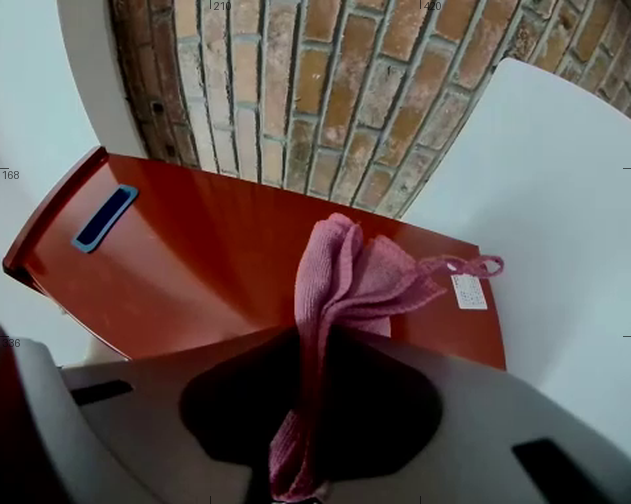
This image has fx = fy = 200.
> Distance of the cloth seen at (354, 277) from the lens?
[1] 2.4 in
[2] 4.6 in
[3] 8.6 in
2
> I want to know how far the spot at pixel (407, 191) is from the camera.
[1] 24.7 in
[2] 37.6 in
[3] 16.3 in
3
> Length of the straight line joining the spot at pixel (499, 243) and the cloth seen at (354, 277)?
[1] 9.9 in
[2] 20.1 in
1
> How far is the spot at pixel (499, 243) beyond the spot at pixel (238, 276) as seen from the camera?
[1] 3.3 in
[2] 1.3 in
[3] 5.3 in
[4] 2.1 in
1
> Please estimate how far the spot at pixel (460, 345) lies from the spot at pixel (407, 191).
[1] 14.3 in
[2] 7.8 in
1
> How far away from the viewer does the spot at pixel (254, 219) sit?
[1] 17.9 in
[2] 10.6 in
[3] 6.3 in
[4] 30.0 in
3
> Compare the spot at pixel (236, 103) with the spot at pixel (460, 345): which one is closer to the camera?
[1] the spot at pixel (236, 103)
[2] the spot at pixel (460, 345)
2
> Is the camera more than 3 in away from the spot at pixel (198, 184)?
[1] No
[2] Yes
2
